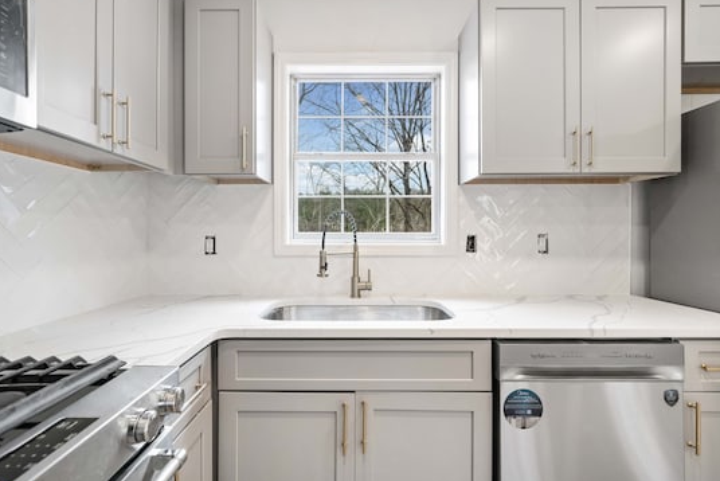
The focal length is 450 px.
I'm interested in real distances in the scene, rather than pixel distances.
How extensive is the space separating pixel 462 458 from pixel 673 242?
1.42 metres

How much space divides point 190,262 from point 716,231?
2.43 metres

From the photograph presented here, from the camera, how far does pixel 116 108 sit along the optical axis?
1.49 m

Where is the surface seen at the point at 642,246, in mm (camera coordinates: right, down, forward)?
(1463, 29, 2346)

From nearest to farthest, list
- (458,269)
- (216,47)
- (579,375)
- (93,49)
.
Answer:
(93,49) → (579,375) → (216,47) → (458,269)

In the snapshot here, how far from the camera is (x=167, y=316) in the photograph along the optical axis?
1.81m

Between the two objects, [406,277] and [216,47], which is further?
[406,277]

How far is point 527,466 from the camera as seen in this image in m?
1.65

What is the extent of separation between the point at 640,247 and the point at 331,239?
1.62 metres

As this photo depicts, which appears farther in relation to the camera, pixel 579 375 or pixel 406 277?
pixel 406 277

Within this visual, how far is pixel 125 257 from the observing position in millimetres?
2173

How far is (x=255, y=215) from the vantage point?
93.5 inches

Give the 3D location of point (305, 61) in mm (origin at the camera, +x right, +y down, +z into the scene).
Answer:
(-286, -942, 2330)

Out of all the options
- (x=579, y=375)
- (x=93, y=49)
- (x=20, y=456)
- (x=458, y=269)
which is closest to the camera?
(x=20, y=456)

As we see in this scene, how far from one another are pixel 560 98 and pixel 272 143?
139cm

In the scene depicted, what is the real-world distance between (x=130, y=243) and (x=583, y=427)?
211cm

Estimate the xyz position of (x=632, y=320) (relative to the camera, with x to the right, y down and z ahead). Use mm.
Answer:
(1049, 307, 1758)

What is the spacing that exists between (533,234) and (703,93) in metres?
1.13

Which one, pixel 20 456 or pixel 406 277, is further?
pixel 406 277

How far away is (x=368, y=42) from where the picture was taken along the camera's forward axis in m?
2.34

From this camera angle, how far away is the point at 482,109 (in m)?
1.95

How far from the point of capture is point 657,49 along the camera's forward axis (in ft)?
6.38

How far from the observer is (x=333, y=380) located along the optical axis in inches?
66.0
